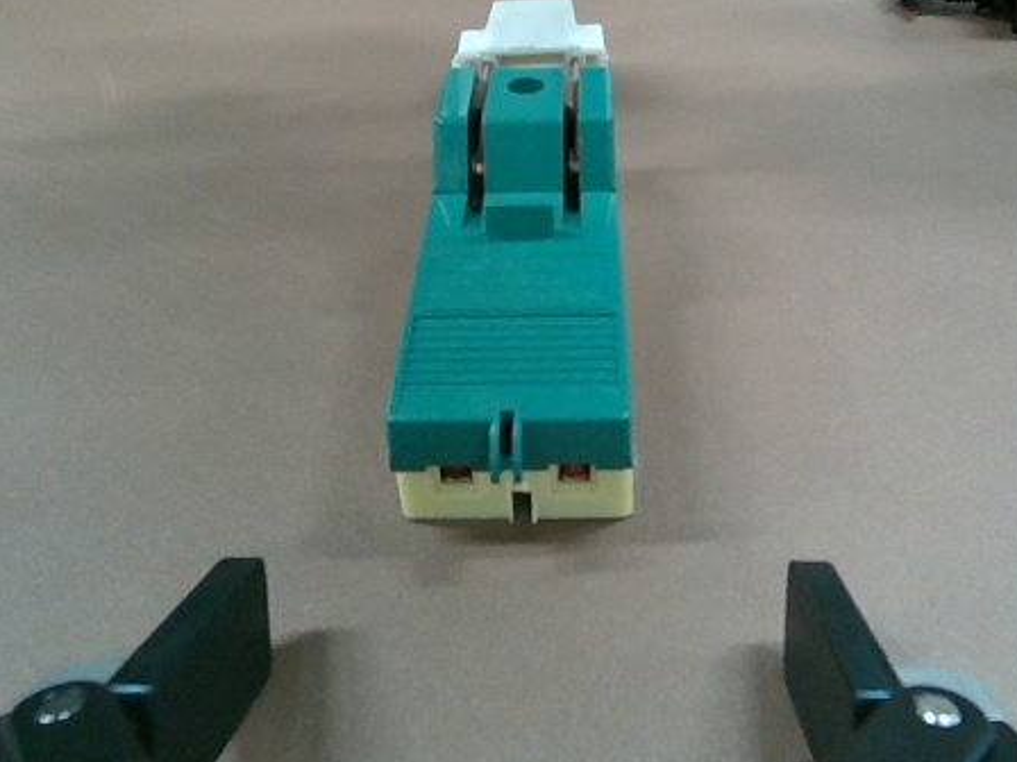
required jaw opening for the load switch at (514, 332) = 4.2 centimetres
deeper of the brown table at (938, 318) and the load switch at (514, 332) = the brown table
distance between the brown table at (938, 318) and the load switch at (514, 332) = 11.1 centimetres
